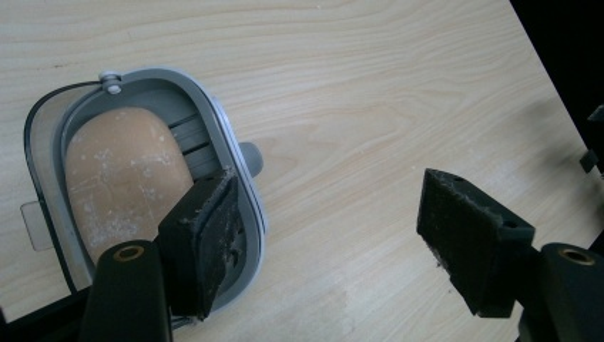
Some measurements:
### Can you tell how much farther the camera is from the point at [460, 299] than from the point at [3, 151]?
(A) 63 millimeters
(B) 109 millimeters
B

### How far from the camera would you say the grey container near [195, 138] is?
(A) 91 millimeters
(B) 27 millimeters
(C) 50 millimeters
(D) 167 millimeters
D

### How far away does the point at [80, 120] sit from the point where this was shot?
(A) 80 millimeters
(B) 157 millimeters
B

